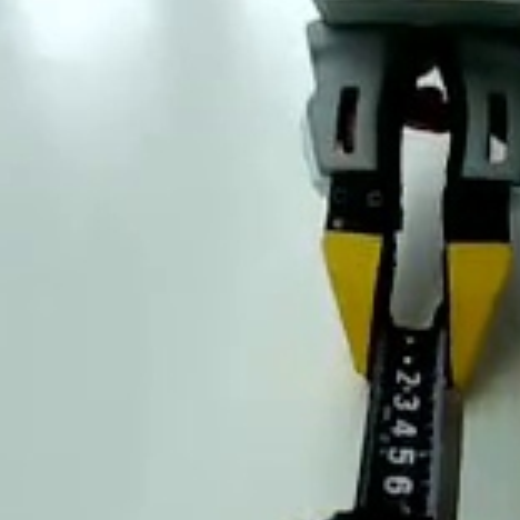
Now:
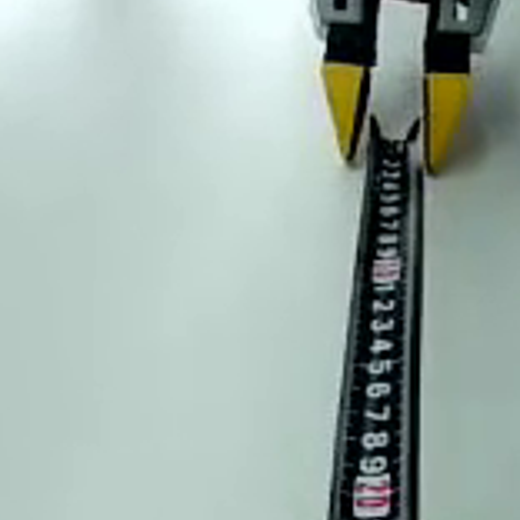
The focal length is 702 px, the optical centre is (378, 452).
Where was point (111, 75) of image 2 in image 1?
[178, 103]
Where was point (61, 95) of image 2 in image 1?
[129, 122]
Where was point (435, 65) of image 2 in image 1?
moved
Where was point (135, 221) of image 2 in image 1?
[194, 245]
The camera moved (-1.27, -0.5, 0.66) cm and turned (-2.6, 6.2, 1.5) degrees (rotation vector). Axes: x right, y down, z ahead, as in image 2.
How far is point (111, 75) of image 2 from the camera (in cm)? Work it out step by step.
Same point in image 1: (178, 103)
Lens distortion: too large to triangulate
Depth ~ 38.5 cm
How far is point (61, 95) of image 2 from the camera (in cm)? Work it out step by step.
Same point in image 1: (129, 122)
Lens distortion: too large to triangulate
Depth ~ 36.7 cm
